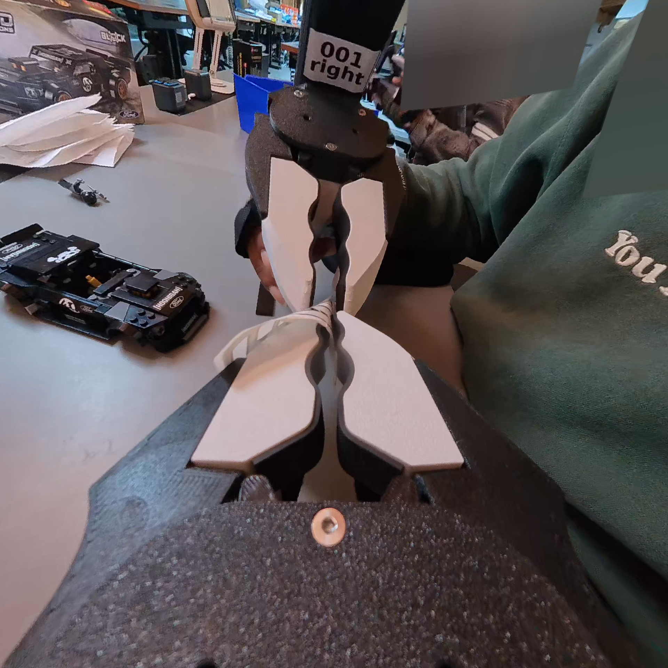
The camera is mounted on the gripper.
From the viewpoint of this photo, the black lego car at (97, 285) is 0.230 m away.
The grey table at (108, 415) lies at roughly 0.184 m from the camera.
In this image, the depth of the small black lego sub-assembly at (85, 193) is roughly 0.329 m.
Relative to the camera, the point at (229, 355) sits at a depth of 0.093 m.
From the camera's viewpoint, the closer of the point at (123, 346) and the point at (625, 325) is the point at (625, 325).
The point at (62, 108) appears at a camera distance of 0.359 m.
